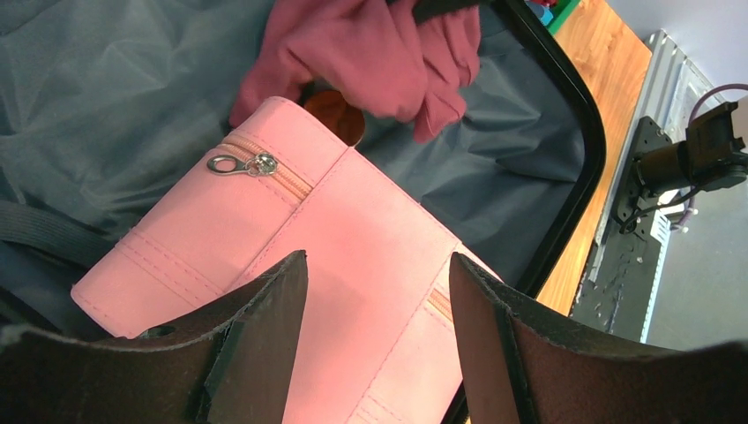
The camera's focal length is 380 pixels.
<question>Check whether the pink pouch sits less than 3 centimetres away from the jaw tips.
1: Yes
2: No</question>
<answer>2</answer>
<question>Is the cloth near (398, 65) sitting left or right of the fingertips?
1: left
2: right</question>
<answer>2</answer>
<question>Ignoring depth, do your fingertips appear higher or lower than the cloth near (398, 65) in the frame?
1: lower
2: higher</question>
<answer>1</answer>
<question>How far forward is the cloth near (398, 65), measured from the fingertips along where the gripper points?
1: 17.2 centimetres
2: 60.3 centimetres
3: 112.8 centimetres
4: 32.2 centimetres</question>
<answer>1</answer>
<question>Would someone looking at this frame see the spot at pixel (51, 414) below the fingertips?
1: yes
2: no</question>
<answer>1</answer>
